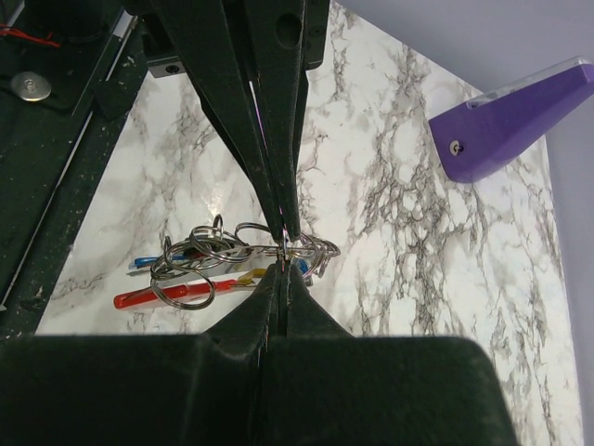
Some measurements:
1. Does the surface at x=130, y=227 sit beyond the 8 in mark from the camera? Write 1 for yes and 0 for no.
1
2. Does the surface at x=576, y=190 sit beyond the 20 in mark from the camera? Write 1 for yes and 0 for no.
1
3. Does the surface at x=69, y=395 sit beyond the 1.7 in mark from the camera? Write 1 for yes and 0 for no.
0
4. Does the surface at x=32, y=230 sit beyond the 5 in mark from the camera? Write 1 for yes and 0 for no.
1
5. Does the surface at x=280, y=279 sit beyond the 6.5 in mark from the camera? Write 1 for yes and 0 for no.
0
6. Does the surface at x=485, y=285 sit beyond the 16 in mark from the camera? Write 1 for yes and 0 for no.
1
